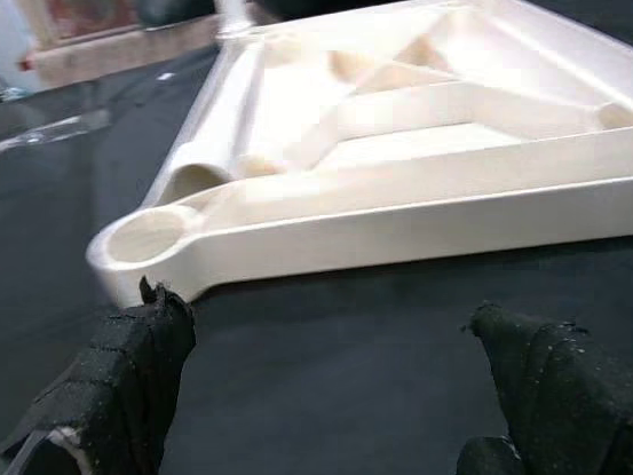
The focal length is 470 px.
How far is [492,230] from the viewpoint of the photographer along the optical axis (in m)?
0.237

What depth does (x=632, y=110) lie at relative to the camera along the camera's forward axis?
0.306 metres

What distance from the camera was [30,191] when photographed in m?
0.402

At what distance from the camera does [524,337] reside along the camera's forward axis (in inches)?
3.43

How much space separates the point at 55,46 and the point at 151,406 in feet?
3.642

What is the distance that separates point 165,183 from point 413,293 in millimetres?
165

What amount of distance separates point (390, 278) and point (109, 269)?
14.3cm

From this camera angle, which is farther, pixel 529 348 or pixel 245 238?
pixel 245 238

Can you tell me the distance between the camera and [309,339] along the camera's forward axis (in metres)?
0.217

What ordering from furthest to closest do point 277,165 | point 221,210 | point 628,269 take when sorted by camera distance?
point 277,165
point 221,210
point 628,269

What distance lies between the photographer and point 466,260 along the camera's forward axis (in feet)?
0.797

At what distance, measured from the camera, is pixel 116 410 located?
67 mm

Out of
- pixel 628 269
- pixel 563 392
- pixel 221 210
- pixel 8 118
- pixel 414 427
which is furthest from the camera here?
pixel 8 118

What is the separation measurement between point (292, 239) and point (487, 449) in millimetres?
157

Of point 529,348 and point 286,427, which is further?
point 286,427

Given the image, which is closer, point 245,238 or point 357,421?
point 357,421

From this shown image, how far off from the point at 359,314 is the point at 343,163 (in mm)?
157

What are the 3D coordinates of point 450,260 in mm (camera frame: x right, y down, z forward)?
(70, 12, 245)

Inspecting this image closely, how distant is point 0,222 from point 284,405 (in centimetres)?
30.8

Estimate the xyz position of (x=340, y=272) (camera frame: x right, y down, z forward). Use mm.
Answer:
(13, 19, 252)

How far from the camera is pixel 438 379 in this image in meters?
0.188

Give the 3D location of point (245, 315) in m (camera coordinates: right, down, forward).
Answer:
(-0.036, 0.040, 0.237)

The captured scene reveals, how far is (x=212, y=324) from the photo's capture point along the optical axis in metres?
0.235
